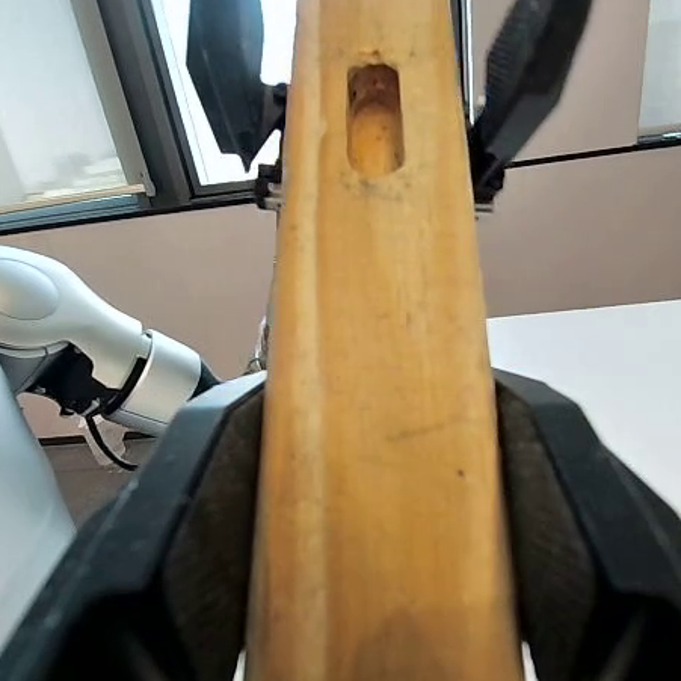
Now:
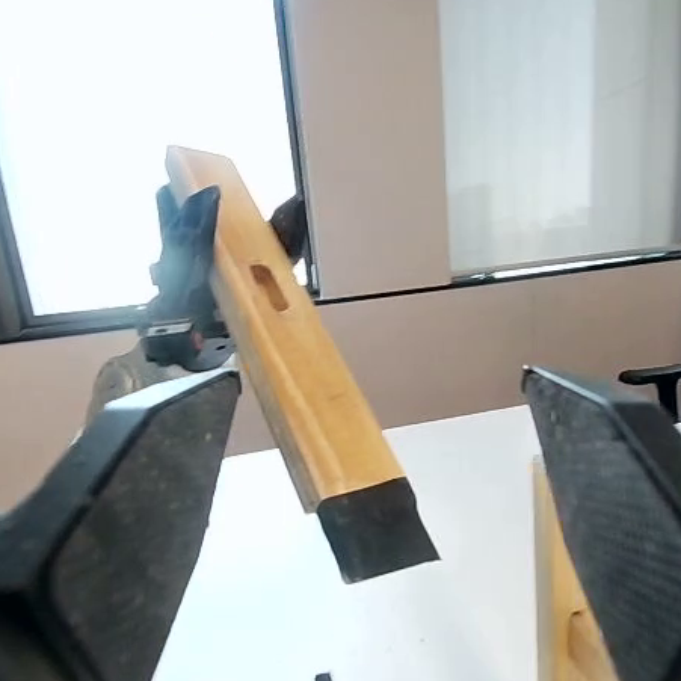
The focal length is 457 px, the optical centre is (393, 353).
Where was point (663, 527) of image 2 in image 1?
on the gripper
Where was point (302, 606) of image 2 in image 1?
hidden
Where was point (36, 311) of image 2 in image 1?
[203, 181]
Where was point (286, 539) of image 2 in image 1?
hidden
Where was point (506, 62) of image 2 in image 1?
out of view
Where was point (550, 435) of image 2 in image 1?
on the gripper
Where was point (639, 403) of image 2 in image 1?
on the gripper
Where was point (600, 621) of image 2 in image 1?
on the gripper
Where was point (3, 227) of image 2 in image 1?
[168, 94]
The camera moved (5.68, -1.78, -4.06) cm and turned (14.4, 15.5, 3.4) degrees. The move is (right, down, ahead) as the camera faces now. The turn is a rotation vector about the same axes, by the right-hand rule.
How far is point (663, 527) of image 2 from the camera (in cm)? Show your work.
In image 1: it moves with the camera, so can't triangulate
Depth ≈ 6.0 cm
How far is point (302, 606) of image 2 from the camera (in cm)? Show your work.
In image 1: hidden, so can't triangulate
Depth ≈ 49.5 cm
